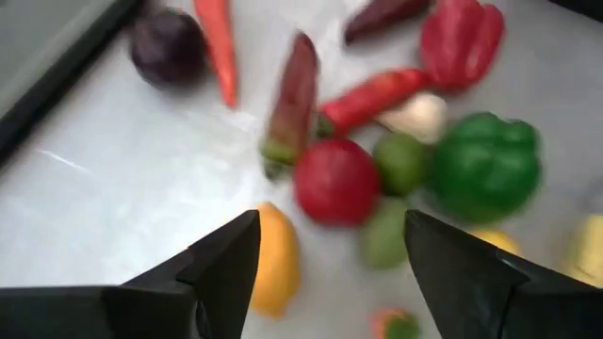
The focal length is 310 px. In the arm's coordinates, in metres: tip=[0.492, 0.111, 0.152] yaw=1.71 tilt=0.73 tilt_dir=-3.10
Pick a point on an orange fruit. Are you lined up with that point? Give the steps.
Orange fruit: pixel (268, 259)
Going straight down, the gripper lands at: (302, 263)
Gap right in the picture ~ -0.026 m
Gap up in the picture ~ -0.001 m
Picture right, in the arm's axes = (cos(yaw), sin(yaw)) = (cos(1.71), sin(1.71)) = (-0.139, 0.990)
Picture up, in the arm's axes = (-sin(yaw), cos(yaw)) = (-0.990, -0.139)
Move = gap right * picture right + gap up * picture up = -0.026 * (-0.139, 0.990) + (-0.001) * (-0.990, -0.139) = (0.005, -0.026) m
Target = tip + move = (0.492, 0.111) + (0.005, -0.026) = (0.497, 0.085) m
Distance to move = sqrt(0.005**2 + (-0.026)**2) = 0.026 m
Lined up (within 0.02 m)? 0.026 >= 0.02, so no
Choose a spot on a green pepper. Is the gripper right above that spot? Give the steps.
Green pepper: pixel (485, 165)
Going straight down, the gripper lands at: (302, 263)
Gap right in the picture ~ 0.118 m
Gap up in the picture ~ 0.058 m
Picture right, in the arm's axes = (cos(yaw), sin(yaw)) = (cos(1.71), sin(1.71)) = (-0.139, 0.990)
Picture up, in the arm's axes = (-sin(yaw), cos(yaw)) = (-0.990, -0.139)
Move = gap right * picture right + gap up * picture up = 0.118 * (-0.139, 0.990) + 0.058 * (-0.990, -0.139) = (-0.074, 0.109) m
Target = tip + move = (0.492, 0.111) + (-0.074, 0.109) = (0.418, 0.220) m
Distance to move = sqrt((-0.074)**2 + 0.109**2) = 0.132 m
Lined up (within 0.02 m)? 0.132 >= 0.02, so no
